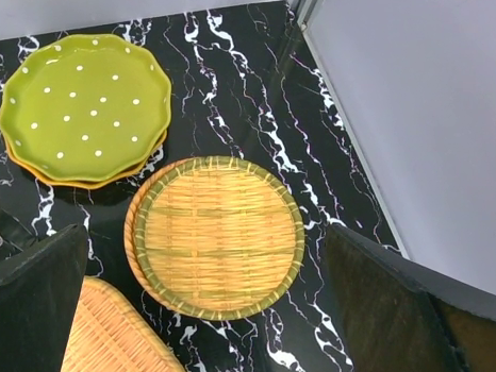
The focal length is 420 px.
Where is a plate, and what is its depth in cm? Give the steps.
Location: (83, 116)
Opposite edges: (0, 107), (169, 107)
Span in the image = 169 - 0 = 169 px
Real span ≈ 19.3 cm
Distance from the camera = focal length · real span / span in the image = 420 · 19.3 / 169 = 48.0 cm
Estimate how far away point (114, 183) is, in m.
0.49
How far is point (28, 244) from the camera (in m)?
0.45
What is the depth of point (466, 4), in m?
0.37
